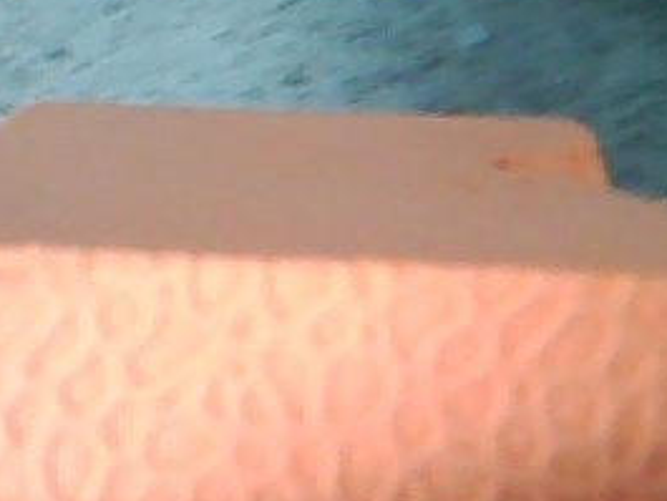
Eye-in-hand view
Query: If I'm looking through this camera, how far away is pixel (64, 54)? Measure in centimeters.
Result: 20.7 cm
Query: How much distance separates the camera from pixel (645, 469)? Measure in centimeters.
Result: 7.6 cm
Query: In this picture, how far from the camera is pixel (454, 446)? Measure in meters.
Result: 0.075 m
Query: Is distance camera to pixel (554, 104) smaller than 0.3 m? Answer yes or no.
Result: yes
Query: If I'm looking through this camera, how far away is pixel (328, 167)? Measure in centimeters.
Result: 10.1 cm
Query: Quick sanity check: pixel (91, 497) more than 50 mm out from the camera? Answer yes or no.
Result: yes
